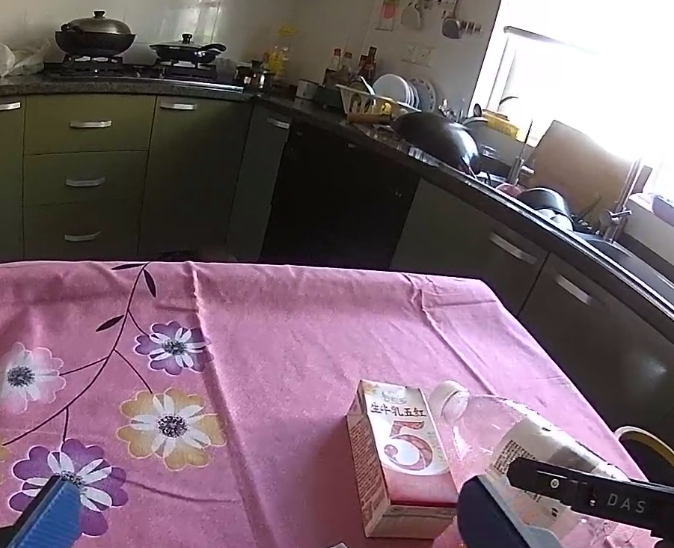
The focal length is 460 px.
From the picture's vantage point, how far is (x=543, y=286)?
95.4cm

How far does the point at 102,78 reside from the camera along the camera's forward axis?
1.403 metres

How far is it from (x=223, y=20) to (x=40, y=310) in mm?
2103

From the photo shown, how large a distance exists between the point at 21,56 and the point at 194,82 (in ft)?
2.452

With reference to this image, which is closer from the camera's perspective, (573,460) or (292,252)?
(573,460)

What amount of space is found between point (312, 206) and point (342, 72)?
736 millimetres

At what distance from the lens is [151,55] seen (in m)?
1.761

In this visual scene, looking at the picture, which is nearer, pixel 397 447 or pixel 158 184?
pixel 397 447

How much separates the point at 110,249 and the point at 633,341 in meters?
1.746

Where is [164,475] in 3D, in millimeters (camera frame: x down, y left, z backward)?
(121, 104, -246)

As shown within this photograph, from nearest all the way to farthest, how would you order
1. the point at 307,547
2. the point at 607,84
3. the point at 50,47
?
the point at 307,547, the point at 607,84, the point at 50,47

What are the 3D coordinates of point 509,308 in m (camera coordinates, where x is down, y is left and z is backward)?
(0.066, -0.405, -1.021)

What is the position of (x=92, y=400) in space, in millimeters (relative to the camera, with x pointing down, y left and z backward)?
(85, 170, -280)

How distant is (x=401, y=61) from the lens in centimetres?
187.9

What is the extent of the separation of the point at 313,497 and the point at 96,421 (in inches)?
6.09

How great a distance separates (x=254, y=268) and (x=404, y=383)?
0.189 m

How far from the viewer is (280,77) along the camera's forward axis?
2.222 m

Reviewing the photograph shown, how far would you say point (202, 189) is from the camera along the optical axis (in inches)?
71.20

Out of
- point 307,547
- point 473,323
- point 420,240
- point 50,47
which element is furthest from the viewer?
point 50,47

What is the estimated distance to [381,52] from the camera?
1943mm

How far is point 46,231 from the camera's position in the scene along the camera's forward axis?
1.462 metres

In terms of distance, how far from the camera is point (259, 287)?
45.4cm
